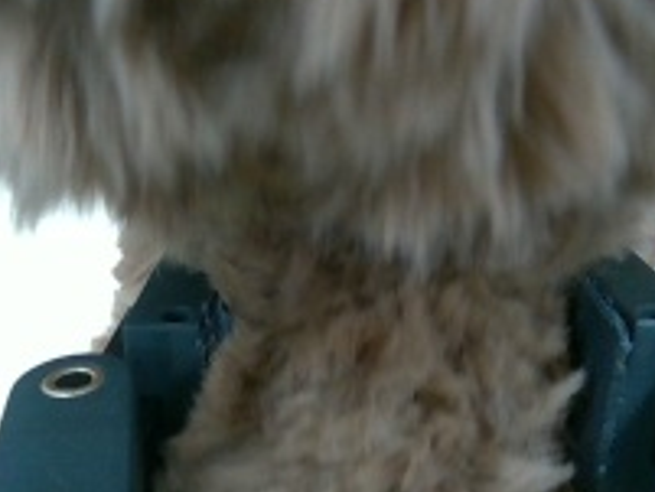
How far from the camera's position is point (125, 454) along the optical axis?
6.4cm

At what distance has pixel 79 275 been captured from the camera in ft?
1.16

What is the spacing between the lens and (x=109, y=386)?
0.245 feet

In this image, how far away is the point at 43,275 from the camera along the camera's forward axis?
1.169 ft

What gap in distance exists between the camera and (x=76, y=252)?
1.182 ft

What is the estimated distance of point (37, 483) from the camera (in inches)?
2.38

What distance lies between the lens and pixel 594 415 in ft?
0.27

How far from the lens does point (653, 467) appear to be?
3.21 inches

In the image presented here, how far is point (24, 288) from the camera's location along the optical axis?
13.92 inches
